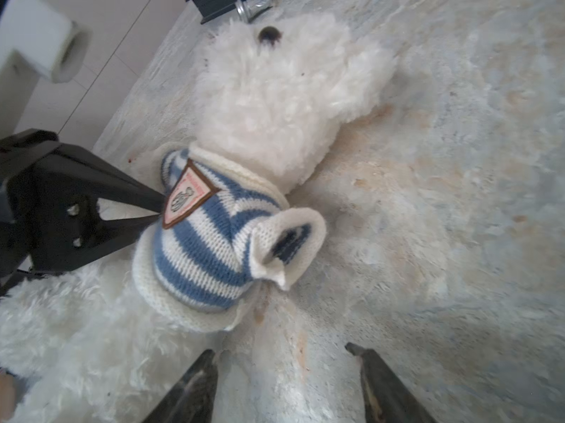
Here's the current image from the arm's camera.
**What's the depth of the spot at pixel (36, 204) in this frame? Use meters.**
0.131 m

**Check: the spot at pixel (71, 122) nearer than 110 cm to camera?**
Yes

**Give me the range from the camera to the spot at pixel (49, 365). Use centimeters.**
15.3 cm

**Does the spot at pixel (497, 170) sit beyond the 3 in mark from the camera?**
Yes

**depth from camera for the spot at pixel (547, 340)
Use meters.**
0.105 m

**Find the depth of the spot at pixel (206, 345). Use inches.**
6.4 in

